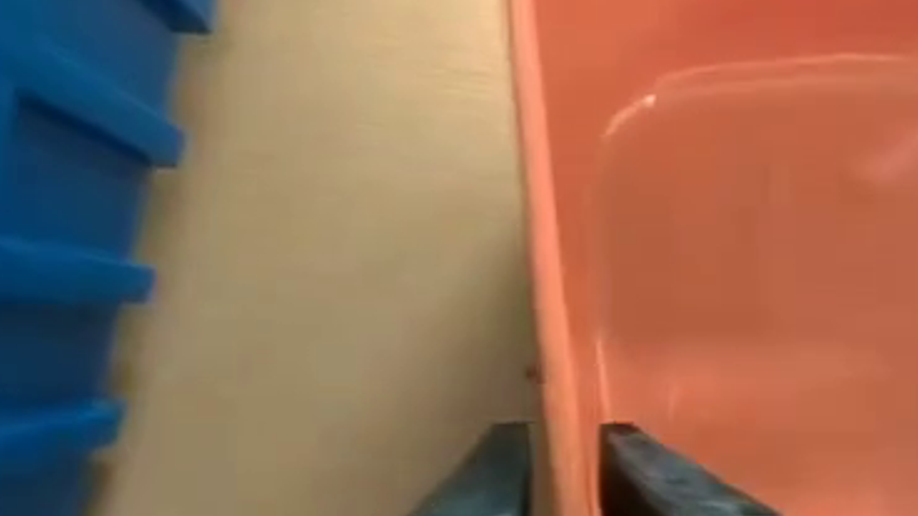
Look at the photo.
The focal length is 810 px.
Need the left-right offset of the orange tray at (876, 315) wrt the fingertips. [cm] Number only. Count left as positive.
-8.5
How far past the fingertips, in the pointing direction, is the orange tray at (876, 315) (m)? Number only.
0.091
